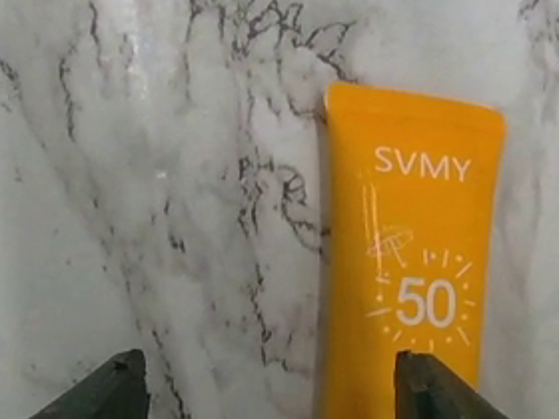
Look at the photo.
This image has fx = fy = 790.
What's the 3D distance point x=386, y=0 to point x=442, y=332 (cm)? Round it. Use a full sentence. Between point x=386, y=0 and point x=442, y=332, the distance is 8 centimetres.
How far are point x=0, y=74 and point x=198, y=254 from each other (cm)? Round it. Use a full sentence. The Euclidean distance from point x=0, y=74 to point x=198, y=254 measures 6 centimetres.
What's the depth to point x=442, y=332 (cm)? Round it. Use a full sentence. Relative to the camera, point x=442, y=332 sits at a depth of 17 centimetres.
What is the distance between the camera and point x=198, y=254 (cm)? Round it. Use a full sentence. Measured from the camera, point x=198, y=254 is 18 centimetres away.
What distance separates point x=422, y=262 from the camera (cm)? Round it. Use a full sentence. From the viewpoint of this photo, point x=422, y=262 is 17 centimetres away.
